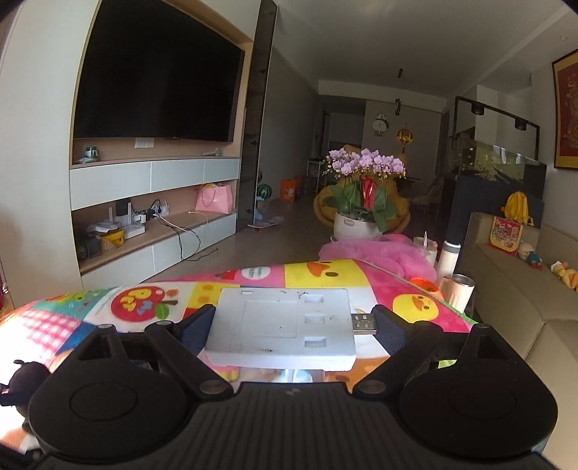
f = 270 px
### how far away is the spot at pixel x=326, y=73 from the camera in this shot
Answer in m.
~4.47 meters.

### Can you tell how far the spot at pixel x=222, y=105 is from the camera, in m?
~2.05 meters.

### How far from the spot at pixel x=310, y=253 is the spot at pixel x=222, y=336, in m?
~2.22 meters.

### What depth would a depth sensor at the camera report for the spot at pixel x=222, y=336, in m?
~0.11 meters.

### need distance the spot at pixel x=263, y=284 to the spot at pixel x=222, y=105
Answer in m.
~2.02 meters.

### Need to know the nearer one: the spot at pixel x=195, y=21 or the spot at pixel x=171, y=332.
The spot at pixel x=171, y=332.

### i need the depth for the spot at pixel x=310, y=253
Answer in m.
~2.32 meters.

